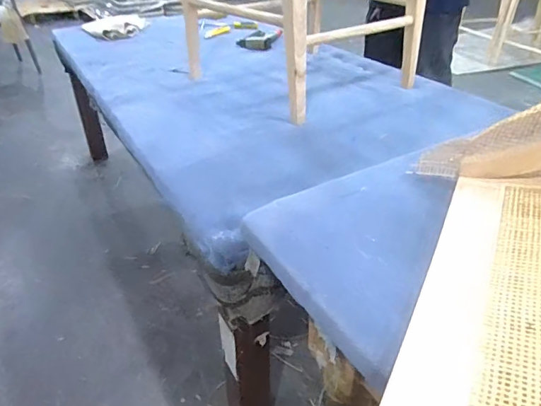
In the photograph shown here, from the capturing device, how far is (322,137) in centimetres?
101.9

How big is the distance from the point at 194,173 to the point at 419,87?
80.7 cm

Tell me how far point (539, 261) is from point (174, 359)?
3.422 feet

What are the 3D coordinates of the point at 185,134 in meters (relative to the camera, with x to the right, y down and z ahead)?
(-0.203, -0.163, 1.023)

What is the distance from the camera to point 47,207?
6.235ft

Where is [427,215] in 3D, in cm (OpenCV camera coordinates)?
(19.6, 1.5, 53.3)

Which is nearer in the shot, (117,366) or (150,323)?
(117,366)

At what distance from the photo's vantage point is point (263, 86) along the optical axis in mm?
1325

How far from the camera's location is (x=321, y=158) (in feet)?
3.077

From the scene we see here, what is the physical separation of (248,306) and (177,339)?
590 mm

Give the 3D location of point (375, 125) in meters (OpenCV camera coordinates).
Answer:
(0.262, -0.193, 1.062)

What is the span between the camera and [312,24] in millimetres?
1533

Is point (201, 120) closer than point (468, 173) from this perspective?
No

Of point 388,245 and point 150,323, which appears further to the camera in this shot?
point 150,323

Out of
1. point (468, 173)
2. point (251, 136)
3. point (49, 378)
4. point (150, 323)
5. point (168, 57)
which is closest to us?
point (468, 173)

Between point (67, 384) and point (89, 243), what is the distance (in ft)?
2.178

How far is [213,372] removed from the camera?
119.3 centimetres

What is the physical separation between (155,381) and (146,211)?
817 mm

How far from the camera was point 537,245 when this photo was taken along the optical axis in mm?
435

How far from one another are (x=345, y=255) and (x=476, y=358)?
176 millimetres

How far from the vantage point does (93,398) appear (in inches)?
43.75

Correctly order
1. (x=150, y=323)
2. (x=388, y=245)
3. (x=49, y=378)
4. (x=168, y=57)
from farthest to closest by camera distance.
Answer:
1. (x=168, y=57)
2. (x=150, y=323)
3. (x=49, y=378)
4. (x=388, y=245)

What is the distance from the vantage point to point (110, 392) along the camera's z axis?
1.132 meters
